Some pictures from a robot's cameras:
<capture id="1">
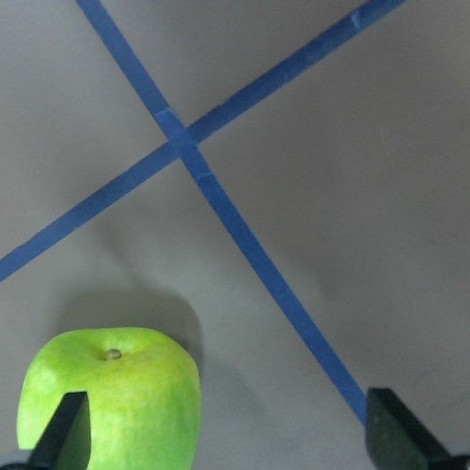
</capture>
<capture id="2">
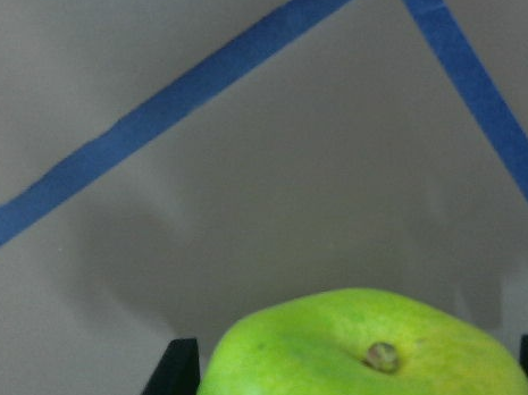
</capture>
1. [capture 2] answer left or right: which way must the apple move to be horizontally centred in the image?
left
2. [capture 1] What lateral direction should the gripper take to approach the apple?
left
